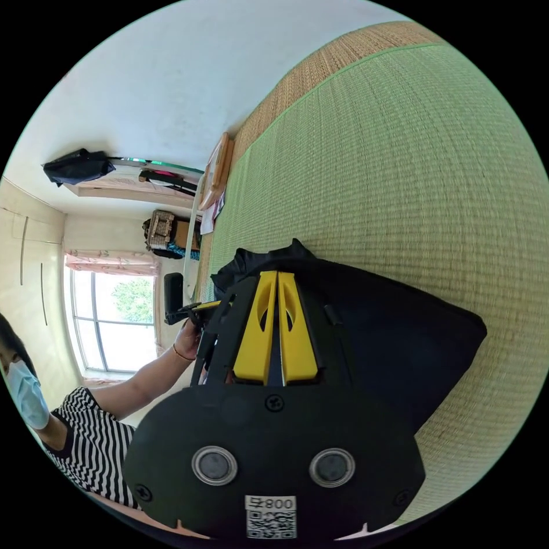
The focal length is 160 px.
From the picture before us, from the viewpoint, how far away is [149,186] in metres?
1.475

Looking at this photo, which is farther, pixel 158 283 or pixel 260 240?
pixel 158 283

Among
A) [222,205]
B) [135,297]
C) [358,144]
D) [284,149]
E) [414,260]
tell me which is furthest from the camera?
[135,297]

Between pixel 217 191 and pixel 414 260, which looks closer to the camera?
pixel 414 260

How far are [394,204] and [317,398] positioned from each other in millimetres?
208

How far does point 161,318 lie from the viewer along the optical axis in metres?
3.086

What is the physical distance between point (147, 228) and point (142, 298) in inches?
64.48

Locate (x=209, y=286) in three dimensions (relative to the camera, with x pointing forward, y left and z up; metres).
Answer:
(0.840, 0.352, -0.065)

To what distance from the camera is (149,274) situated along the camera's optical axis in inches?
110.75

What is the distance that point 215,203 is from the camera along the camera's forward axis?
2.840 ft

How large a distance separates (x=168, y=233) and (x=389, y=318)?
2883 mm

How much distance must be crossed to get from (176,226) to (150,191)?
0.817 meters

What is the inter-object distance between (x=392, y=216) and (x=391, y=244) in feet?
0.110

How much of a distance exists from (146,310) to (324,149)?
13.831 ft

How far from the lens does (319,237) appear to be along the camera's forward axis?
0.820ft

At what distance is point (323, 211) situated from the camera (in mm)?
247

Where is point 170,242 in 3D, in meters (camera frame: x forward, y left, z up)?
(2.413, 1.761, 0.546)

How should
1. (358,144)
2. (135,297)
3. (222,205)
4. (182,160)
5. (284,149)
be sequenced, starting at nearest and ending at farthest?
1. (358,144)
2. (284,149)
3. (222,205)
4. (182,160)
5. (135,297)

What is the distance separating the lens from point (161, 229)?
219.2cm

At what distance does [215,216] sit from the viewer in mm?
855

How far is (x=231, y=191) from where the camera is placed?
26.65 inches

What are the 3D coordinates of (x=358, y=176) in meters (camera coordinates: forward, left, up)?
(0.191, -0.120, 0.141)

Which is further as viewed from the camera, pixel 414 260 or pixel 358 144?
pixel 358 144
